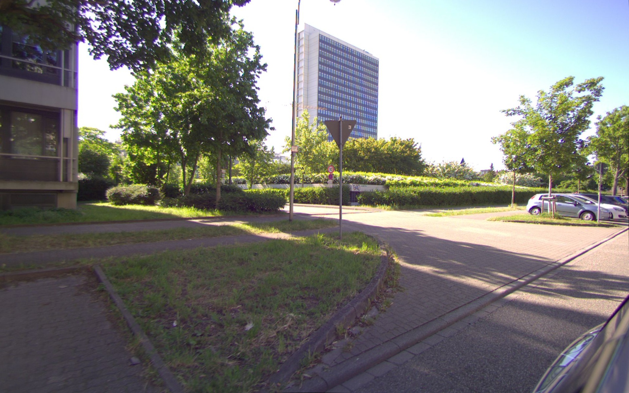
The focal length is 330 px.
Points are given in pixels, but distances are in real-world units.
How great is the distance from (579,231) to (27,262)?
17249mm

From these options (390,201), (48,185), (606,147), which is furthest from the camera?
(606,147)

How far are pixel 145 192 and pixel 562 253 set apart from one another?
18.8 metres

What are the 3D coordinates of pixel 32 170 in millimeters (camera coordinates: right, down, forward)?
(-11722, -889, 13732)

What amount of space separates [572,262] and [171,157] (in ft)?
64.6

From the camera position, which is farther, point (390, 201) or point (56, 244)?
point (390, 201)

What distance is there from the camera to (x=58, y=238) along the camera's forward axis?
692 centimetres

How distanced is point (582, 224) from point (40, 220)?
71.9ft

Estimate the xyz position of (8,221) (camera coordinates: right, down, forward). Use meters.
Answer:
(-8.32, 0.76, 8.96)

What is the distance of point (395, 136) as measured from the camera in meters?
48.0

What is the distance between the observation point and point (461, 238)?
32.1ft

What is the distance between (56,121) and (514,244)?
59.7ft

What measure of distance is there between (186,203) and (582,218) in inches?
811

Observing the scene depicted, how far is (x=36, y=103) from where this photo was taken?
12.8 meters

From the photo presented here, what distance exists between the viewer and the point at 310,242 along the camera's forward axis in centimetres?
773

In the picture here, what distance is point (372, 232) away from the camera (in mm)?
9746

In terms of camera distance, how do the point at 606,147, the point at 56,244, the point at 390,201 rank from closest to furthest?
1. the point at 56,244
2. the point at 390,201
3. the point at 606,147

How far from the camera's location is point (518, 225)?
1408 cm

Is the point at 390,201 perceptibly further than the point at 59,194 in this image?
Yes

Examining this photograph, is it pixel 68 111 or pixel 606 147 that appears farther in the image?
pixel 606 147

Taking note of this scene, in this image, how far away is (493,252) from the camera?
7804 millimetres

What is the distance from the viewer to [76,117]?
14502 millimetres

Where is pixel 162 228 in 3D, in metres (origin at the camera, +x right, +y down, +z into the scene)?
(-4.26, 0.98, 9.39)
